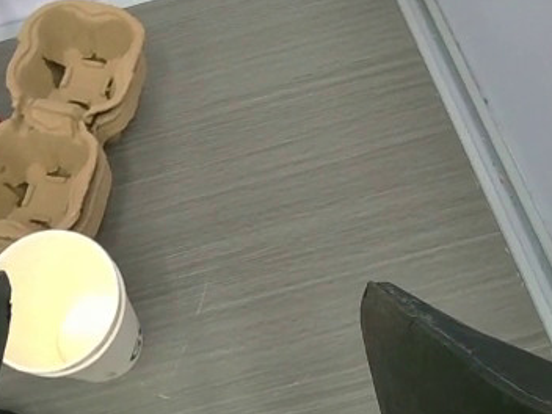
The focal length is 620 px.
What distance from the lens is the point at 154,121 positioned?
1.811 ft

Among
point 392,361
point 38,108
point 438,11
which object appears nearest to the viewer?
point 392,361

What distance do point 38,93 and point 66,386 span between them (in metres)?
0.240

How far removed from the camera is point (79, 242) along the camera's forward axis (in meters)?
0.372

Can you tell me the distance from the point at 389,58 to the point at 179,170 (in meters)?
0.215

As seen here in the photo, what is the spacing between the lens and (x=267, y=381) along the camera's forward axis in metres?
0.456

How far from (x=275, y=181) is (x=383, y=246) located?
0.339 feet

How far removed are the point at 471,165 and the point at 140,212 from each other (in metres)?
0.276

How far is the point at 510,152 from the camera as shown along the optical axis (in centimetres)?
54.4

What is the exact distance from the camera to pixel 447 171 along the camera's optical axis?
0.524 meters

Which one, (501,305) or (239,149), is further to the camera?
(239,149)

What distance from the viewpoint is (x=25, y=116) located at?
1.520ft

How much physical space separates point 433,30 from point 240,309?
1.088 feet

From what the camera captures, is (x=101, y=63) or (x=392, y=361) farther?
(x=101, y=63)

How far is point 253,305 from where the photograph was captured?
0.480 meters

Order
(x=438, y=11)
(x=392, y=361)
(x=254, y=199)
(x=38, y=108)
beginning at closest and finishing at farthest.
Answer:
(x=392, y=361) → (x=38, y=108) → (x=254, y=199) → (x=438, y=11)

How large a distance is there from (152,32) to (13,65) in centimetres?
16.3

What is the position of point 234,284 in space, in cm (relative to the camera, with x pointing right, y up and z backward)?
(-3.4, -6.2, -48.7)

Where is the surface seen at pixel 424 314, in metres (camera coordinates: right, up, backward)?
(0.028, -0.020, -0.120)

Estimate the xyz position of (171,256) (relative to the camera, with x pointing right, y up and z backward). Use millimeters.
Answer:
(-86, -41, -498)

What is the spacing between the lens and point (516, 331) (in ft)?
1.540

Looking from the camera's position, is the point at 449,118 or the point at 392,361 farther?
the point at 449,118

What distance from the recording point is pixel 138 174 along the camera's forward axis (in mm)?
529
